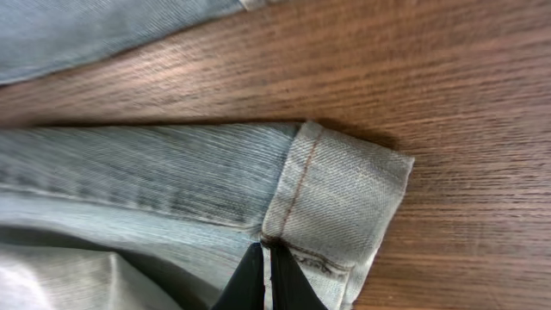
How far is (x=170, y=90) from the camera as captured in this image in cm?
10.1

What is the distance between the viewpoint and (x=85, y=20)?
3.87 inches

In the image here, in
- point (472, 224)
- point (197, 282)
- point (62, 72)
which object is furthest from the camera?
point (197, 282)

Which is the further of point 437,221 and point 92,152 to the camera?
point 92,152

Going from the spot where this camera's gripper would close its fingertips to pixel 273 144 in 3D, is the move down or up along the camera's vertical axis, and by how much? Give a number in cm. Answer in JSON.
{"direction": "up", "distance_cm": 3.8}

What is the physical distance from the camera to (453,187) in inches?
3.41

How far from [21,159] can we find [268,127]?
0.399ft

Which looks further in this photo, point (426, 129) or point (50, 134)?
point (50, 134)

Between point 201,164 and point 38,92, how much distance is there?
0.082 metres

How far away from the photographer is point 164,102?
103 mm

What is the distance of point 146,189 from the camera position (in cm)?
11.5

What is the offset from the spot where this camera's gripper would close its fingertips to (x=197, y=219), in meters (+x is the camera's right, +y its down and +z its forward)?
(-0.030, -0.009, 0.017)

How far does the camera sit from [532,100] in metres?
0.073

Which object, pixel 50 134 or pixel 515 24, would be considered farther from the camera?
pixel 50 134

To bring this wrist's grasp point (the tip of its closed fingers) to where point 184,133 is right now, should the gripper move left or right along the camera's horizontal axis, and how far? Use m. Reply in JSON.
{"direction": "left", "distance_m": 0.033}

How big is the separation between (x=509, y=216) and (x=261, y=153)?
0.080 metres

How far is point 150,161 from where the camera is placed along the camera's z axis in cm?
11.1

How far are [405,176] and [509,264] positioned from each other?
0.160 feet

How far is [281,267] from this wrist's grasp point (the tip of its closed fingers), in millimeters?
22

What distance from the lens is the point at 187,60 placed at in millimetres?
95

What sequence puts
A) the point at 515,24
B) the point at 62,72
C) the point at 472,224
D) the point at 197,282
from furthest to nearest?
the point at 197,282 → the point at 62,72 → the point at 472,224 → the point at 515,24

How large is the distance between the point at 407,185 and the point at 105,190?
0.120m

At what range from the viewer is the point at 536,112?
0.073 metres

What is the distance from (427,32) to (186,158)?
0.088m

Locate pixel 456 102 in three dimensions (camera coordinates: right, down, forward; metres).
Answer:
(0.051, -0.014, 0.078)

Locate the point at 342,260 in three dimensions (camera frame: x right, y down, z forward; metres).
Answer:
(0.024, 0.038, 0.098)

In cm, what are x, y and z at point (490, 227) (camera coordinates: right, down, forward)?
(6.9, 2.4, 8.8)
